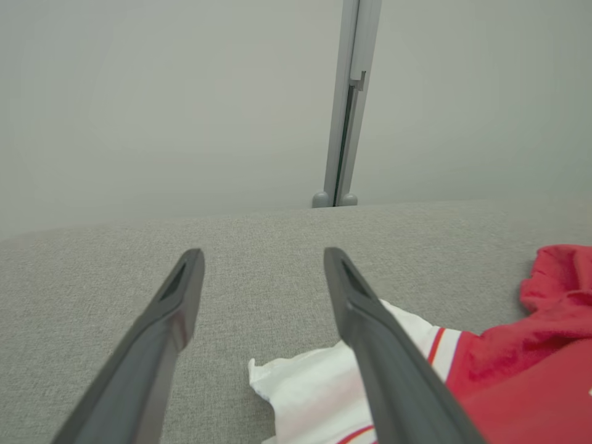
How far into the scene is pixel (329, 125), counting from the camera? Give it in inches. 26.7 in
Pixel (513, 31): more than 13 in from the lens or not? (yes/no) yes
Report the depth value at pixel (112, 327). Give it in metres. 0.223 m
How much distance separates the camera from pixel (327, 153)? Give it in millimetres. 711 mm
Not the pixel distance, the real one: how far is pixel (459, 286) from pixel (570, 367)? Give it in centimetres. 11.7 cm
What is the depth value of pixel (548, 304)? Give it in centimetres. 23.5 cm
